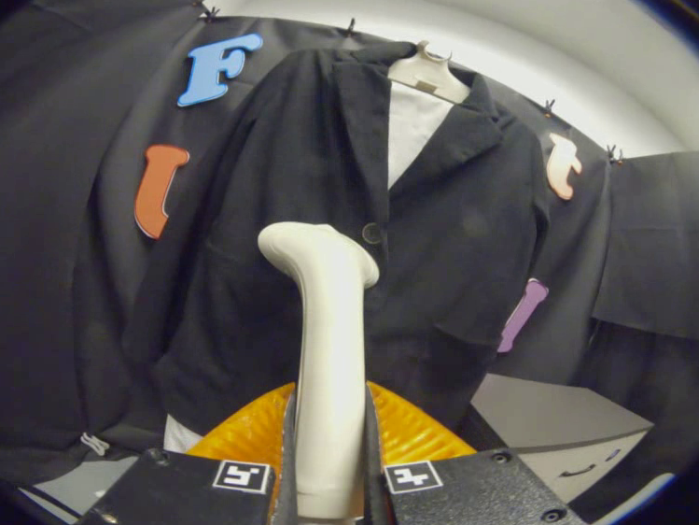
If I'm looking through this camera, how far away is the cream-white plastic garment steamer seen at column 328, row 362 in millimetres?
122 millimeters

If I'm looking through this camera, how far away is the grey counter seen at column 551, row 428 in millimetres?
312 millimeters

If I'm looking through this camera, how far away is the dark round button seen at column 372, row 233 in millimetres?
303 millimeters

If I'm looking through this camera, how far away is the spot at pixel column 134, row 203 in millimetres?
706 millimeters

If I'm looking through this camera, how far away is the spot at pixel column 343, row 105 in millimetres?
303 millimeters

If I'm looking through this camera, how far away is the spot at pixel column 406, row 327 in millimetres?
303 millimeters

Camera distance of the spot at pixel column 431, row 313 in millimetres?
308 millimeters

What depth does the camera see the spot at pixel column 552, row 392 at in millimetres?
499 millimeters

